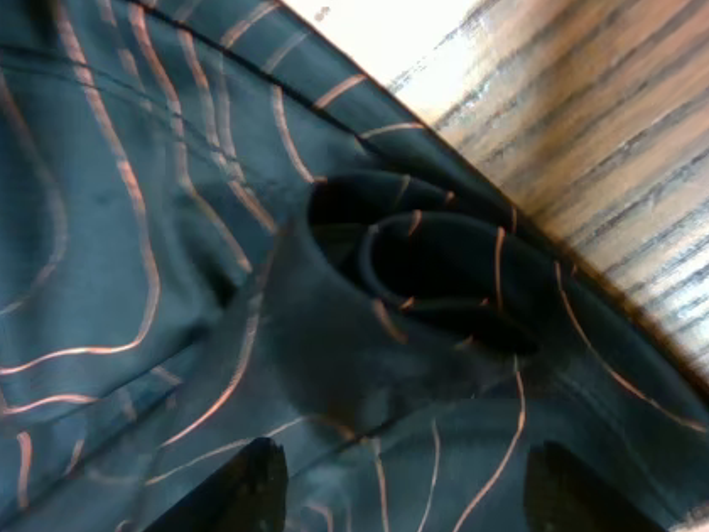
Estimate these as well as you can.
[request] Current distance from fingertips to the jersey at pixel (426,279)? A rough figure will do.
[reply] That's about 3 cm.
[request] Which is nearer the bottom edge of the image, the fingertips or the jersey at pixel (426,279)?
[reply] The fingertips are nearer the bottom of the image than the jersey at pixel (426,279).
